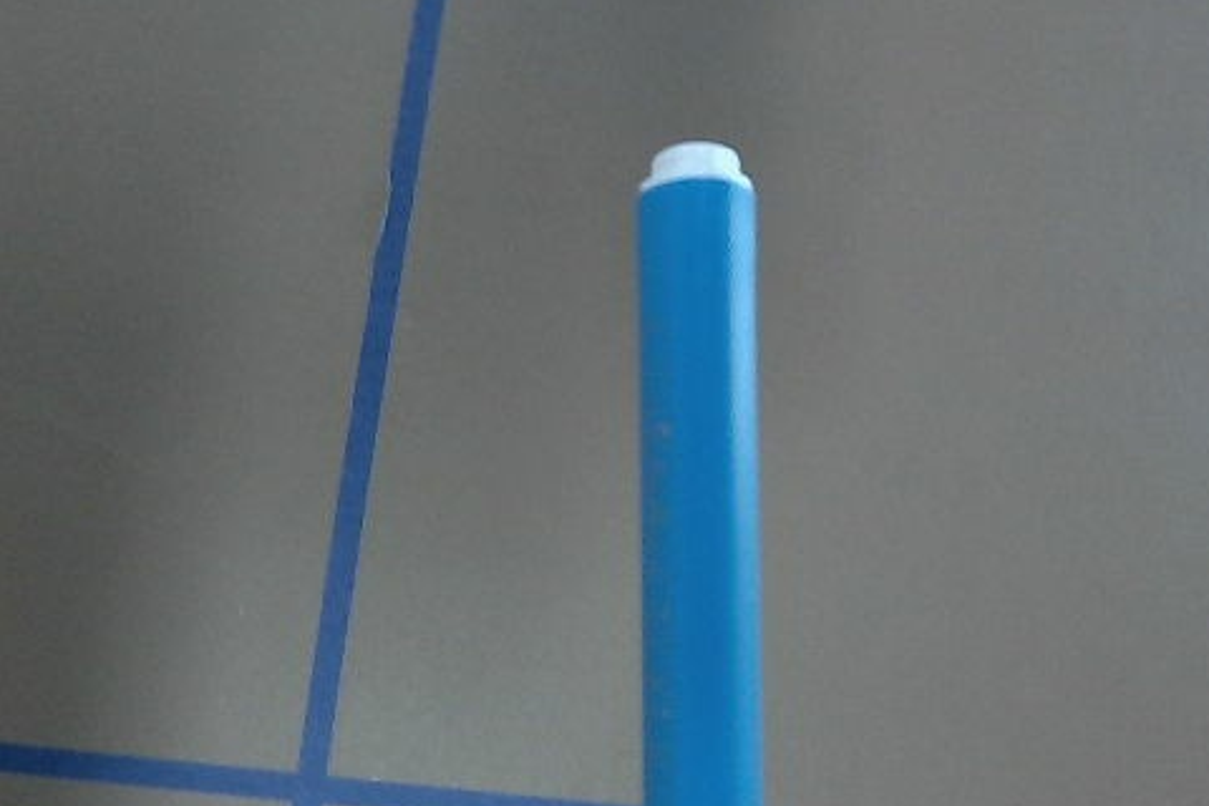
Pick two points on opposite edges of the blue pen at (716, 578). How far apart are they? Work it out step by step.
True span ≈ 1.4 cm
Opposite edges: (644, 580), (760, 578)
Apparent span = √((760 − 644)² + (580 − 578)²) = 116 px
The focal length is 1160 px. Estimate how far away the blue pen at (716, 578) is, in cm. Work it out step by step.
Distance from the camera = focal length × true span / apparent span = 1160 × 1.4 / 116 = 14.0 cm
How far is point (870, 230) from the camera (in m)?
0.431
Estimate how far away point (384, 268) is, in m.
0.415
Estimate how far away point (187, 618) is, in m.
0.409
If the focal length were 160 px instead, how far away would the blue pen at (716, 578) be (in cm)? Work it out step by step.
Distance from the camera = focal length × true span / apparent span = 160 × 1.4 / 116 = 1.9 cm
